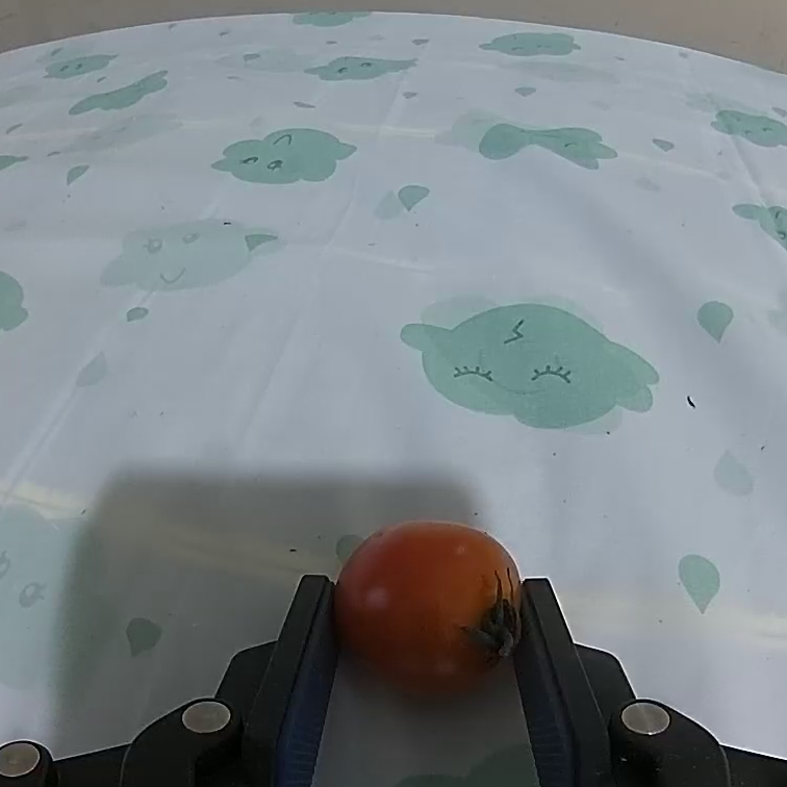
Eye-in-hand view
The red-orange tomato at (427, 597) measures 1.3 in across.
